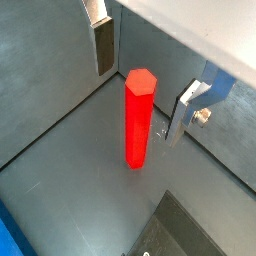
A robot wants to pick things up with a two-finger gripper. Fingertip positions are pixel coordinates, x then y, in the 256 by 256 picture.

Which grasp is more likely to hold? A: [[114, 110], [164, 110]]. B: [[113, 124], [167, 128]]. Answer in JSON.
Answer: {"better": "A", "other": "slips"}

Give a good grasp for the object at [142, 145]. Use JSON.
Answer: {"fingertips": [[117, 101], [161, 106]]}

